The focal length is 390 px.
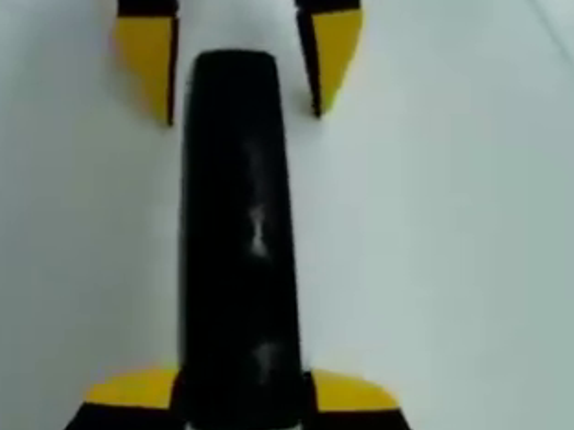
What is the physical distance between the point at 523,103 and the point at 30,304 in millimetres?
272

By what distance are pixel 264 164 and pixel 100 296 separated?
77mm

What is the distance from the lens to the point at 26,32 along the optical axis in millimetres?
164

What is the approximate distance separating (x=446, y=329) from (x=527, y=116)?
0.138 m

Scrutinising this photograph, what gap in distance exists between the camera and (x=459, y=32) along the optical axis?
211mm

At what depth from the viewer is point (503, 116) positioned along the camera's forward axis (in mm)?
191

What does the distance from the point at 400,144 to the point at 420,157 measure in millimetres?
11

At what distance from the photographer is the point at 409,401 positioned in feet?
0.439

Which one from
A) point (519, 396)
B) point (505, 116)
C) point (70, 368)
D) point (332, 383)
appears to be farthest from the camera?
point (505, 116)

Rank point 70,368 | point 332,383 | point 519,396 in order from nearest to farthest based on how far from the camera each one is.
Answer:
point 332,383 → point 70,368 → point 519,396

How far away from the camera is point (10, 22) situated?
165mm

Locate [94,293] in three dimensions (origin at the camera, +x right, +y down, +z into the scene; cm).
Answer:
(-7.0, 3.0, 12.9)

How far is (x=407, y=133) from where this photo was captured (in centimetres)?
17.5

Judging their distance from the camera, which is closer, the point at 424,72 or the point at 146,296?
the point at 146,296

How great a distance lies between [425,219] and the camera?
161 mm

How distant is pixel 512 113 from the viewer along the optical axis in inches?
7.62

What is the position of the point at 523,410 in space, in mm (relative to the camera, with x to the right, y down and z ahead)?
(110, 91, 138)

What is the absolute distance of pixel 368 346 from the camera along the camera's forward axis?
0.139m

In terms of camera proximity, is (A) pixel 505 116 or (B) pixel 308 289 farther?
(A) pixel 505 116

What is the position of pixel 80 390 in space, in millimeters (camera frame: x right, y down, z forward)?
(-72, 66, 116)

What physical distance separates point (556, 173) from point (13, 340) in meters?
0.275

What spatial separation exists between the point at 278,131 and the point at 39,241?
10.3cm

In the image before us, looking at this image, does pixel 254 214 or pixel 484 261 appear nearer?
pixel 254 214
